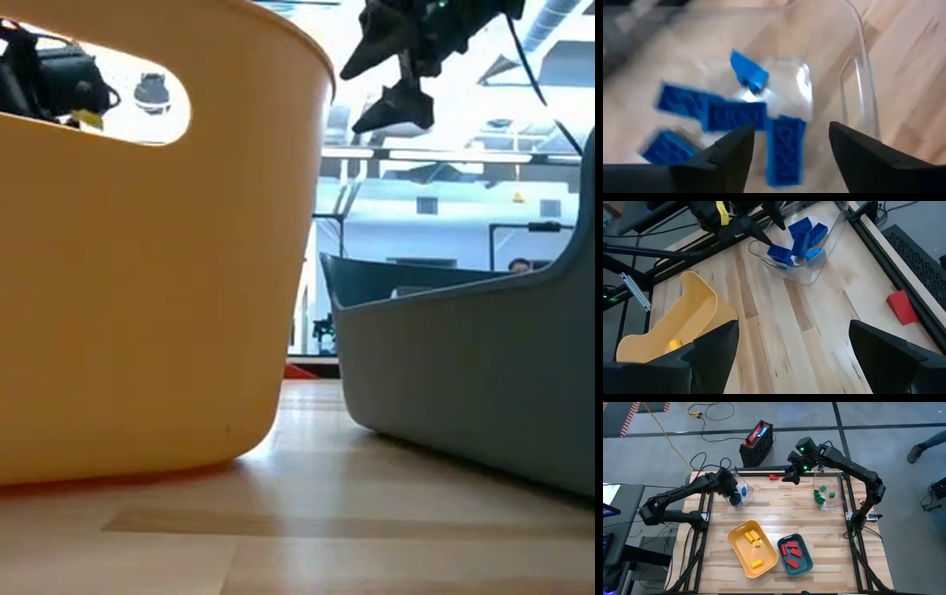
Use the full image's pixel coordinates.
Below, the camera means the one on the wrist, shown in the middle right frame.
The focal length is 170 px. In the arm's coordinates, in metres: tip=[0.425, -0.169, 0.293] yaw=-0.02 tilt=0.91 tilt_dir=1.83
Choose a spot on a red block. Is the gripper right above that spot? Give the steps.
Red block: at (901, 307)
Where the gripper would land: (829, 372)
Gap right in the picture: about 0.156 m
Gap up in the picture: about 0.110 m
Picture right, in the arm's axes = (cos(yaw), sin(yaw)) = (cos(-0.02), sin(-0.02)) = (1.000, -0.020)
Picture up, in the arm's axes = (-sin(yaw), cos(yaw)) = (0.020, 1.000)
Move = gap right * picture right + gap up * picture up = 0.156 * (1.000, -0.020) + 0.110 * (0.020, 1.000) = (0.158, 0.107) m
Goal = tip + move = (0.425, -0.169) + (0.158, 0.107) = (0.583, -0.062) m
Distance to move = sqrt(0.158^2 + 0.107^2) = 0.191 m
Lined up (within 0.02 m)? 0.191 >= 0.02, so no
